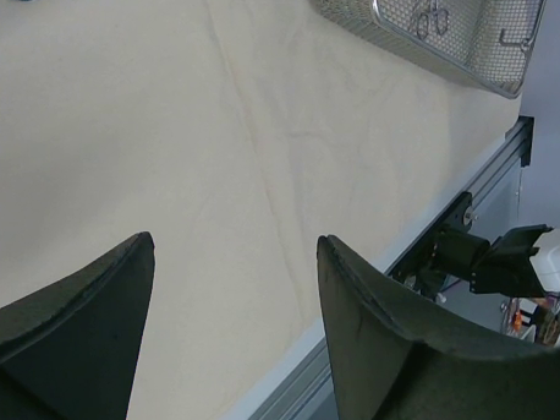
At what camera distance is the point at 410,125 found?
54.6 cm

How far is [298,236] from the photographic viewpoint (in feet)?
1.491

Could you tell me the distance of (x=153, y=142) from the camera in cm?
31.4

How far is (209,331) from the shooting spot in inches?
15.85

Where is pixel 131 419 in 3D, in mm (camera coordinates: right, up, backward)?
(-114, -160, -366)

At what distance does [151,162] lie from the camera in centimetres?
31.7

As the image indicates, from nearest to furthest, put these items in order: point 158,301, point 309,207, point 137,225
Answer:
1. point 137,225
2. point 158,301
3. point 309,207

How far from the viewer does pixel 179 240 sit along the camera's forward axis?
0.353 m

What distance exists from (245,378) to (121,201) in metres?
0.230

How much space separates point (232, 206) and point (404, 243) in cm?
30.5

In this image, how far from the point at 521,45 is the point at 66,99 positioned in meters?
0.534

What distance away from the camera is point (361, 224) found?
0.528 meters

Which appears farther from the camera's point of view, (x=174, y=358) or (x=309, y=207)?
(x=309, y=207)

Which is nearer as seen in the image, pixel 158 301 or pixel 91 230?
pixel 91 230

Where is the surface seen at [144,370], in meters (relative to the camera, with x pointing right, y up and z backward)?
(-0.102, -0.121, -0.363)

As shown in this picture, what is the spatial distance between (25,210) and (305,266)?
0.273 meters

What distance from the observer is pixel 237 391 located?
0.453 meters

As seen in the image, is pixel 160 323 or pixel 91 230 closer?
pixel 91 230

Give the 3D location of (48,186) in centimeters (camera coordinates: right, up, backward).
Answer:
(-13.5, 1.3, -27.2)

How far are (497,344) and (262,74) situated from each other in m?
0.325

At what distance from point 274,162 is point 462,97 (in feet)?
1.110

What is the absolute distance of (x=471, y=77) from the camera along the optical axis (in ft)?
1.654

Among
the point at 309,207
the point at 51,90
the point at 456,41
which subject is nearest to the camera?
the point at 51,90
